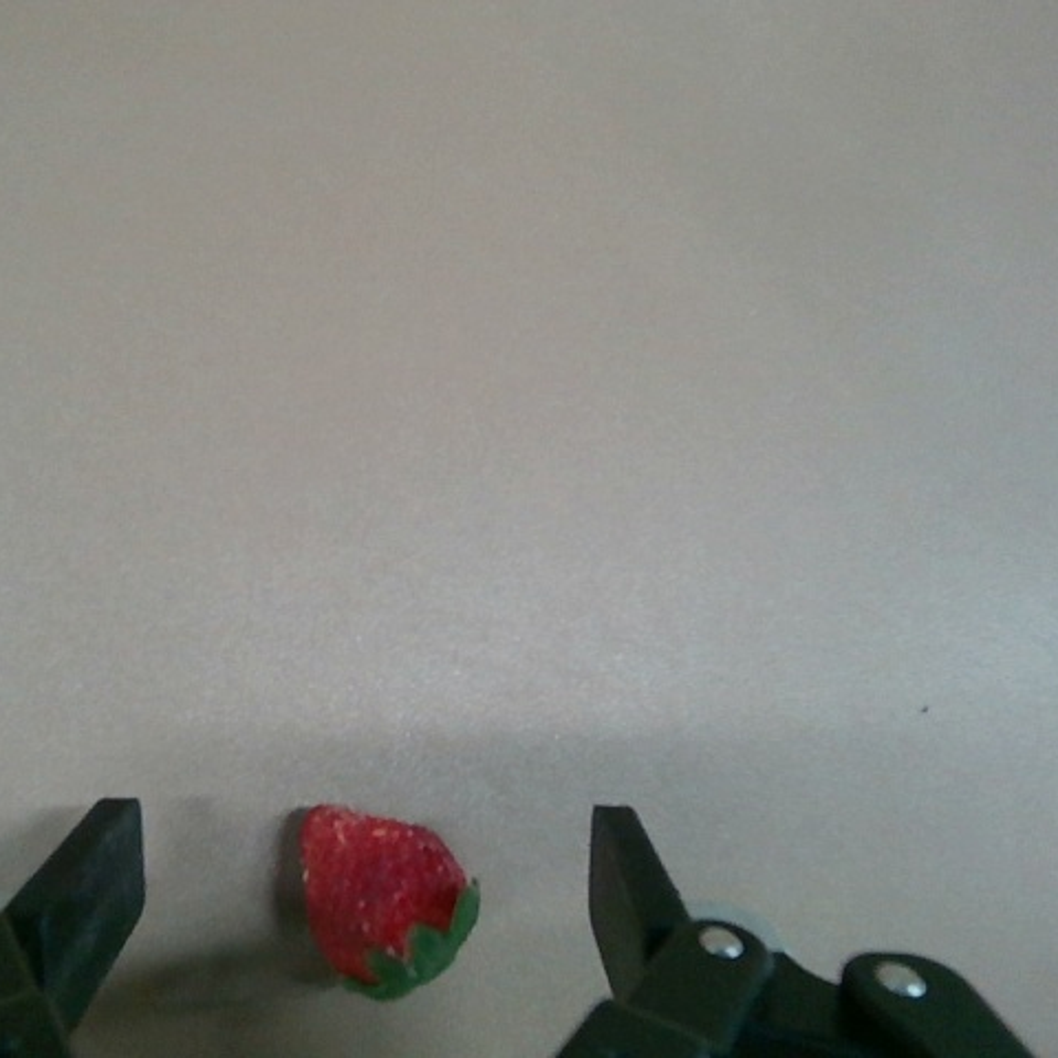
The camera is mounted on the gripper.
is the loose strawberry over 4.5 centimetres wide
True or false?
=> false
